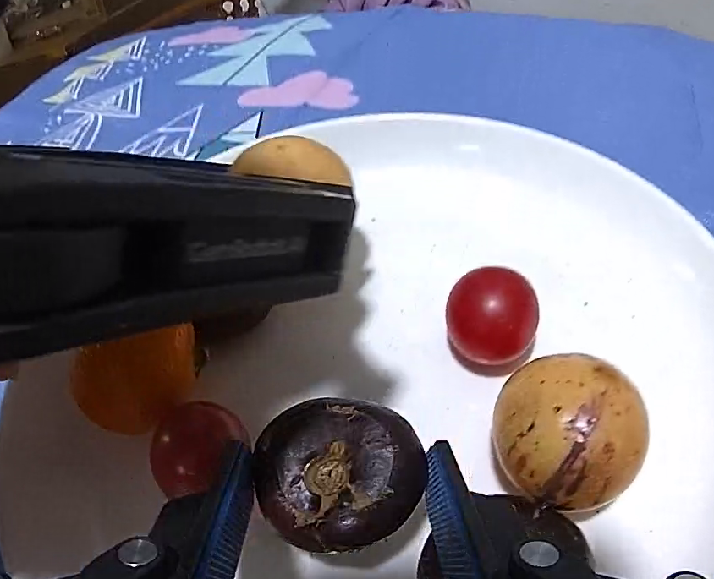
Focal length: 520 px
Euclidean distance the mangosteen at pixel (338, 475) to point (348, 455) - 5 millimetres
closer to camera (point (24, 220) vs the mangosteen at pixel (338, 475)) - Point (24, 220)
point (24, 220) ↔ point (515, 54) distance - 371 millimetres
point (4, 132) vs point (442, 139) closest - Point (442, 139)
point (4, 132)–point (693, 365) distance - 548 millimetres
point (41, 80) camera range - 484 millimetres
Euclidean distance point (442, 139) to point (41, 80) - 505 millimetres
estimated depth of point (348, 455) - 119 millimetres
